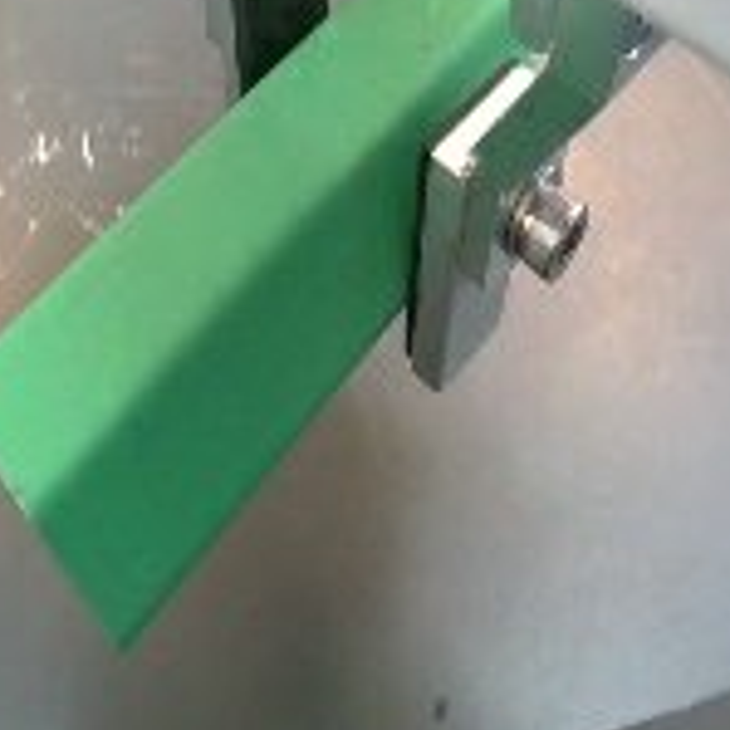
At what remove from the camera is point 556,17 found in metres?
0.113

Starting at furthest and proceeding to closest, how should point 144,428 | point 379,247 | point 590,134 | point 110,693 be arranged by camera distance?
point 590,134 → point 110,693 → point 379,247 → point 144,428

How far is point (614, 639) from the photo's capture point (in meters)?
0.175

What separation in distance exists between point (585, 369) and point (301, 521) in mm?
84

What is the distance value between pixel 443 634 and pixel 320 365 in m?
0.066

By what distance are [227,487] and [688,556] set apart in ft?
0.388

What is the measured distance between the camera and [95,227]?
0.230 m

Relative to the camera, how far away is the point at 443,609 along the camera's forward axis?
177mm

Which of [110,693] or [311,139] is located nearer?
[311,139]

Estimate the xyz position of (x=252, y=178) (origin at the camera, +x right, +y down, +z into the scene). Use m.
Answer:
(-0.018, -0.023, 0.124)

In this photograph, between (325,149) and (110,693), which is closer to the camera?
(325,149)

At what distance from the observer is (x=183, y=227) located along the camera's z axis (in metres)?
0.120

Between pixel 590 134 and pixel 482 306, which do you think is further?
pixel 590 134

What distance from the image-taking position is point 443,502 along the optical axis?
191 millimetres

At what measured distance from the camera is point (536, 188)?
0.404ft

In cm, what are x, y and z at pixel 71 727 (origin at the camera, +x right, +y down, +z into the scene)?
(-6.4, 6.0, 16.2)

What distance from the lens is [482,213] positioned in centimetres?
12.1

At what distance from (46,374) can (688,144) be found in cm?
21.6

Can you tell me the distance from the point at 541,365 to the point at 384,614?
0.230 ft

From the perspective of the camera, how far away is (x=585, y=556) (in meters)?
0.185

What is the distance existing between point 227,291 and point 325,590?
81 mm

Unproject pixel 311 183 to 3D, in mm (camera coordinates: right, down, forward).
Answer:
(-9, -22, 123)

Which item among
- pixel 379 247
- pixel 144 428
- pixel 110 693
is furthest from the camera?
pixel 110 693
